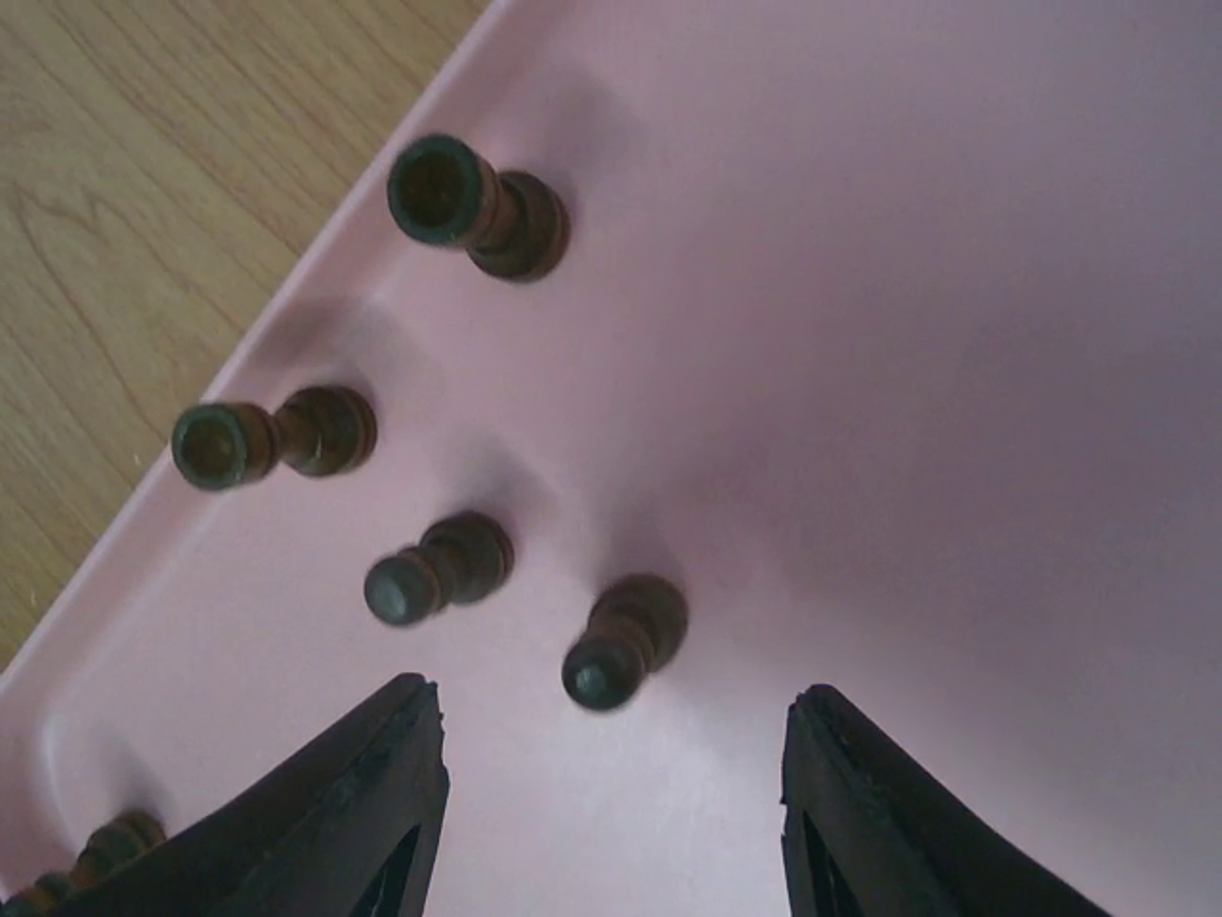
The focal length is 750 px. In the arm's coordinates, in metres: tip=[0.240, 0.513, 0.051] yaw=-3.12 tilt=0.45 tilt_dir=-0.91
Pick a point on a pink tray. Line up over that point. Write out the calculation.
Pink tray: pixel (863, 367)
Going straight down, the gripper lands at: (628, 710)
Gap right in the picture ≈ 0.028 m
Gap up in the picture ≈ 0.045 m
Picture right, in the arm's axes = (cos(yaw), sin(yaw)) = (cos(-3.12), sin(-3.12)) = (-1.000, -0.022)
Picture up, in the arm's axes = (-sin(yaw), cos(yaw)) = (0.022, -1.000)
Move = gap right × picture right + gap up × picture up = 0.028 × (-1.000, -0.022) + 0.045 × (0.022, -1.000) = (-0.027, -0.046) m
Target = tip + move = (0.240, 0.513) + (-0.027, -0.046) = (0.213, 0.467) m
Distance to move = √((-0.027)² + (-0.046)²) = 0.053 m
Lined up to begin with (within 0.02 m)? 0.053 ≥ 0.02, so no
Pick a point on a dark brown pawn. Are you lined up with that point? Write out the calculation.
Dark brown pawn: pixel (451, 201)
Going straight down, the gripper lands at: (628, 710)
Gap right in the picture ≈ -0.023 m
Gap up in the picture ≈ 0.066 m
Picture right, in the arm's axes = (cos(yaw), sin(yaw)) = (cos(-3.12), sin(-3.12)) = (-1.000, -0.022)
Picture up, in the arm's axes = (-sin(yaw), cos(yaw)) = (0.022, -1.000)
Move = gap right × picture right + gap up × picture up = -0.023 × (-1.000, -0.022) + 0.066 × (0.022, -1.000) = (0.024, -0.065) m
Target = tip + move = (0.240, 0.513) + (0.024, -0.065) = (0.264, 0.448) m
Distance to move = √(0.024² + (-0.065)²) = 0.069 m
Lined up (within 0.02 m)? 0.069 ≥ 0.02, so no
